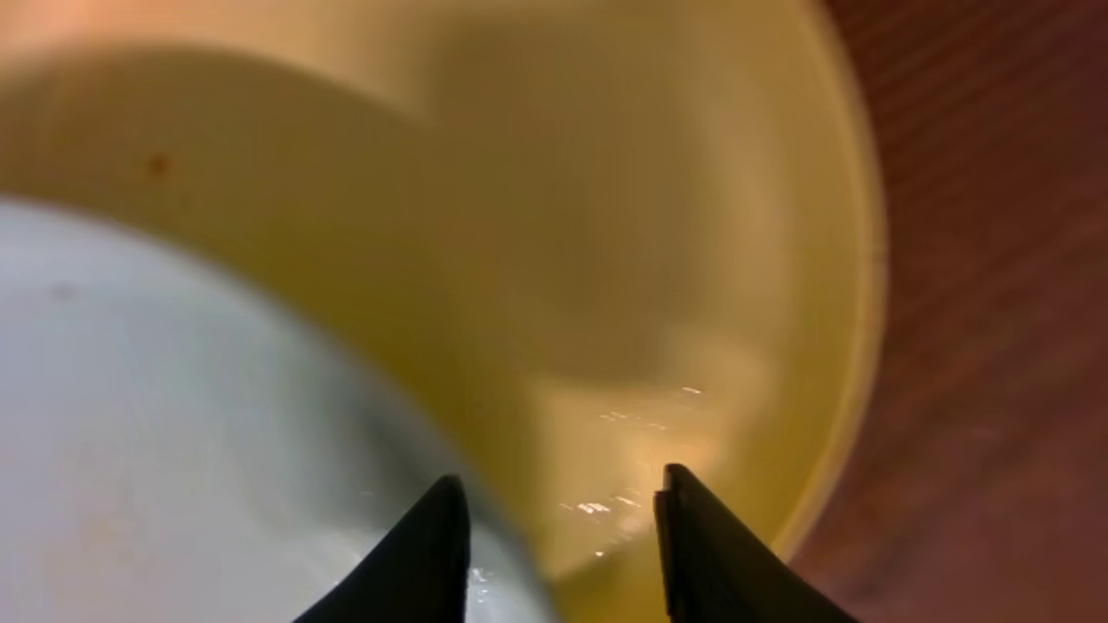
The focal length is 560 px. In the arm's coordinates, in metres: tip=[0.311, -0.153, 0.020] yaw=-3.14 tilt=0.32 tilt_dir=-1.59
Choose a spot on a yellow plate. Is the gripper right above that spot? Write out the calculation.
Yellow plate: at (541, 187)
Going straight down, the gripper lands at: (548, 456)
Error right in the image ~ -0.002 m
Error up in the image ~ 0.057 m
Image right, in the arm's axes = (cos(yaw), sin(yaw)) = (cos(-3.14), sin(-3.14)) = (-1.000, -0.002)
Image up, in the arm's axes = (-sin(yaw), cos(yaw)) = (0.002, -1.000)
Move = error right * image right + error up * image up = -0.002 * (-1.000, -0.002) + 0.057 * (0.002, -1.000) = (0.002, -0.057) m
Target = tip + move = (0.311, -0.153) + (0.002, -0.057) = (0.313, -0.210) m
Length of the move = sqrt(0.002**2 + (-0.057)**2) = 0.057 m
Lined up (within 0.02 m)? 0.057 >= 0.02, so no
